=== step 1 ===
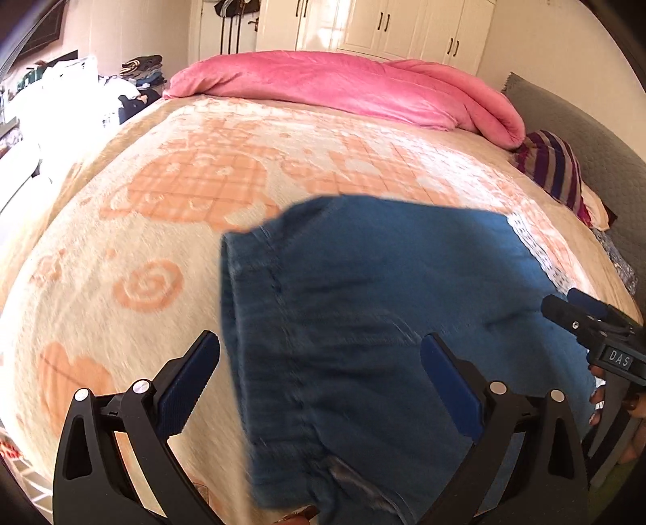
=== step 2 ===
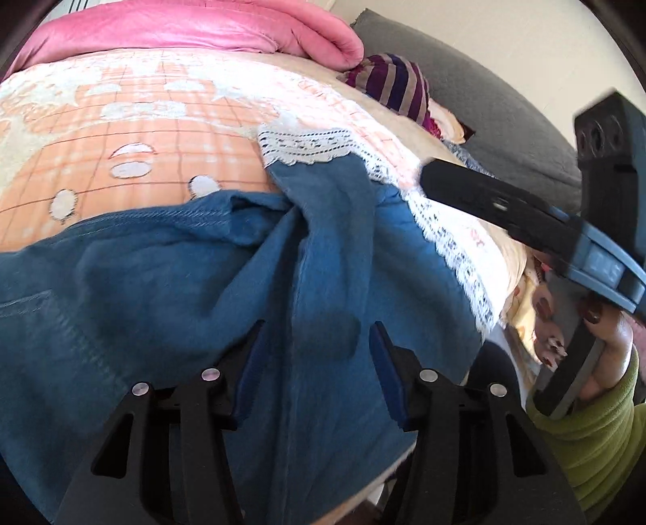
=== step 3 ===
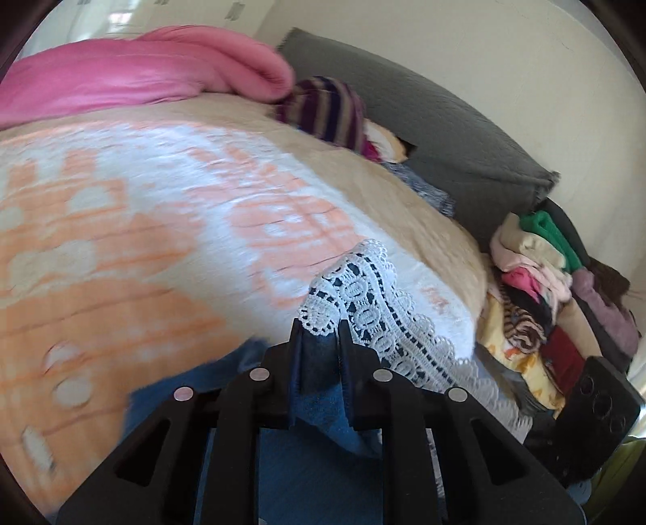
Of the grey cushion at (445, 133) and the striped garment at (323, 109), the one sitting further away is the grey cushion.
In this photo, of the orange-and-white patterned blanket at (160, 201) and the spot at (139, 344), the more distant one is the orange-and-white patterned blanket at (160, 201).
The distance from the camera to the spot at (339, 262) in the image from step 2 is 146 millimetres.
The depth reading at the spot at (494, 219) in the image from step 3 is 1022 millimetres.
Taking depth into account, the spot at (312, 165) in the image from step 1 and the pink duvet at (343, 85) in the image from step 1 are 473 millimetres apart.
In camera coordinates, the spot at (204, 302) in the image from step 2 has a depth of 105 millimetres.
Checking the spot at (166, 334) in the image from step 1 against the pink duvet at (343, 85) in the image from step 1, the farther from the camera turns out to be the pink duvet at (343, 85) in the image from step 1.
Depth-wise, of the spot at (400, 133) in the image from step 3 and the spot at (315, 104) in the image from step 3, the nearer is the spot at (315, 104) in the image from step 3.
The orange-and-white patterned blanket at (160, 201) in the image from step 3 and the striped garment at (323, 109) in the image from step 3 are 841 millimetres apart.
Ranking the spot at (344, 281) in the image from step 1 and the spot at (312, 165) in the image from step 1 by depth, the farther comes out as the spot at (312, 165) in the image from step 1.
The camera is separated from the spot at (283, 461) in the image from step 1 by 105 millimetres.
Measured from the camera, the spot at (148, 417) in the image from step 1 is 48 millimetres away.
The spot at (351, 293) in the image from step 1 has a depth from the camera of 200 millimetres.
